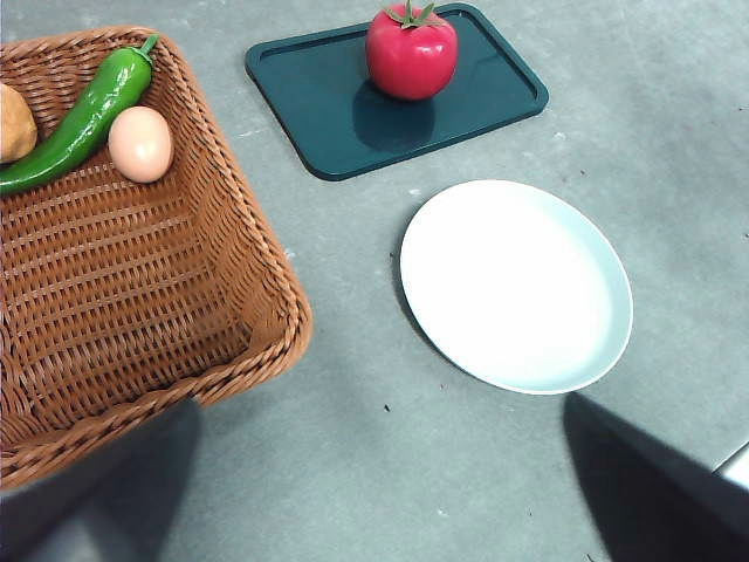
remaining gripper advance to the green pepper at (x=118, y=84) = 11.7 in
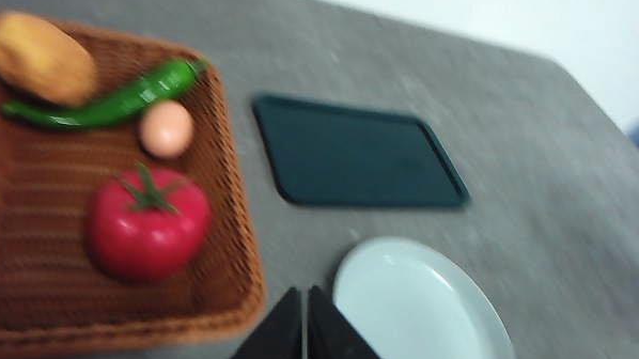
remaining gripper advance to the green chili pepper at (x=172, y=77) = 13.4 in
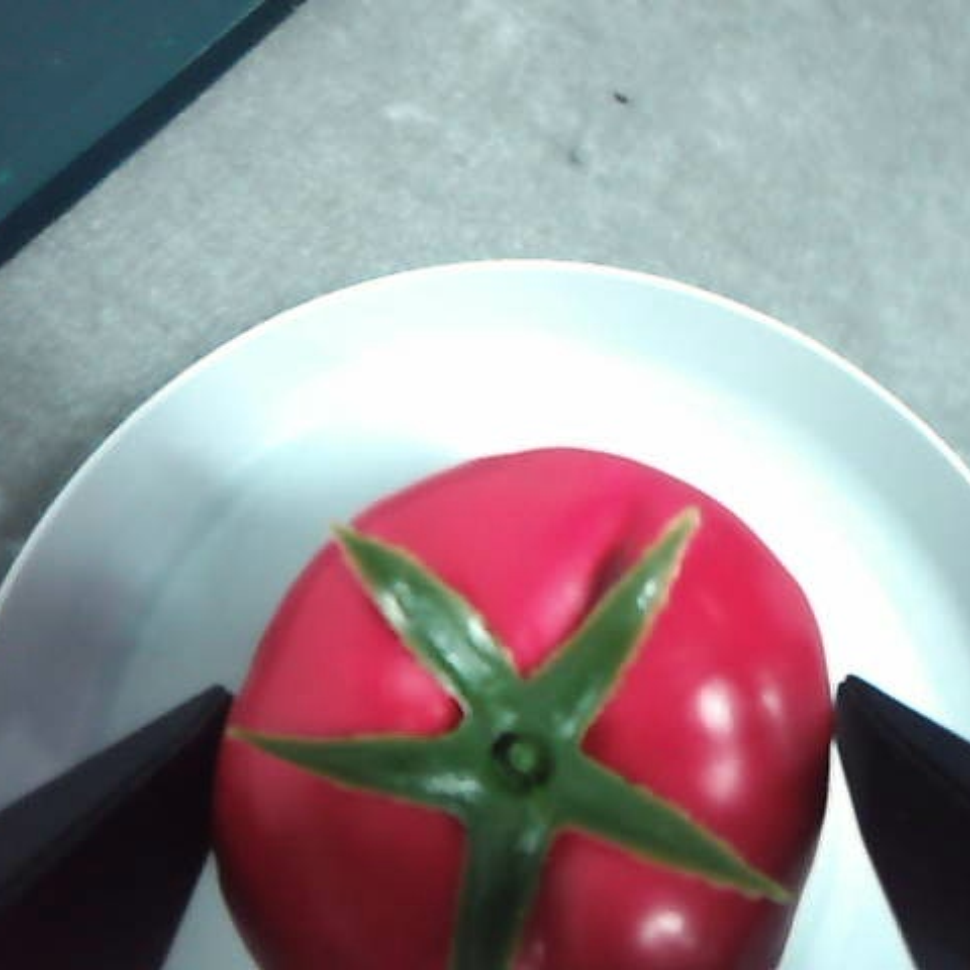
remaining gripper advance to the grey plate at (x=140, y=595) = 1.4 in
